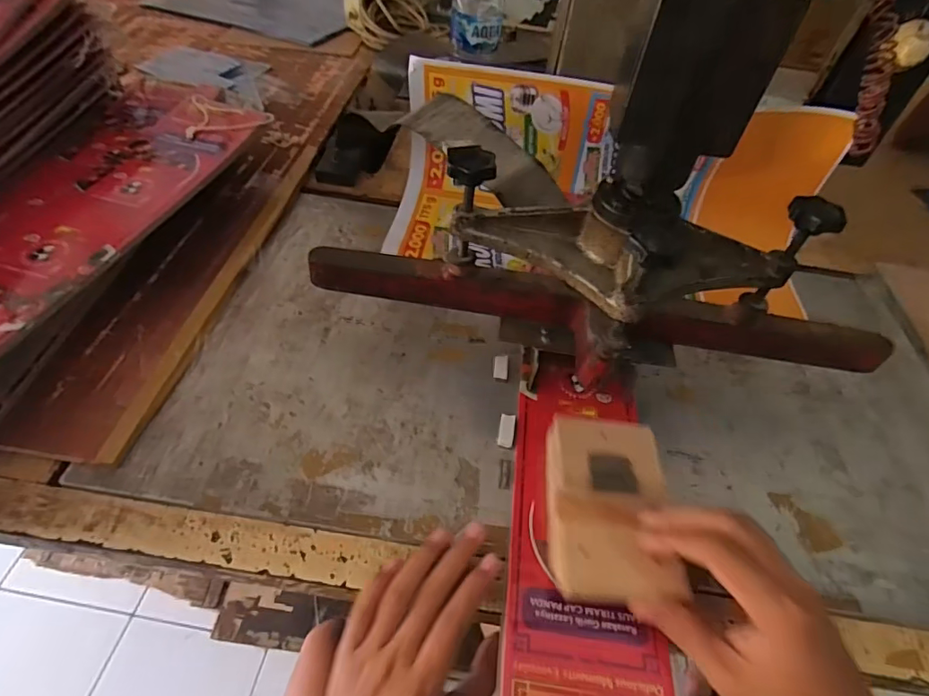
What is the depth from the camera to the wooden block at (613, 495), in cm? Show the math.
Opposite edges: (618, 421), (618, 603)
True size parallel to the image plane: about 13.1 cm
Size in pixels = 603 - 421 = 182 px
Focal length: about 510 px
Distance = focal length * true size / size in pixels = 510 * 13.1 / 182 = 36.7 cm
